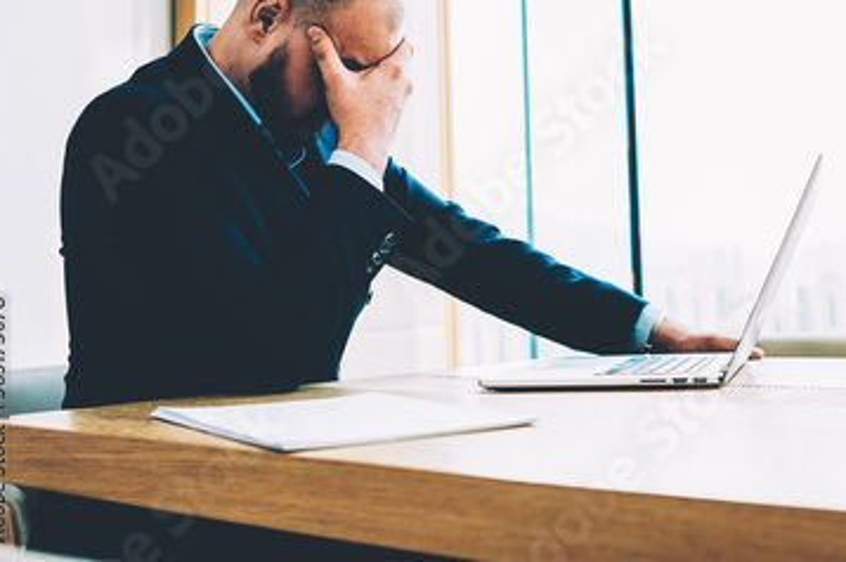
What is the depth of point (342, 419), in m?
0.849
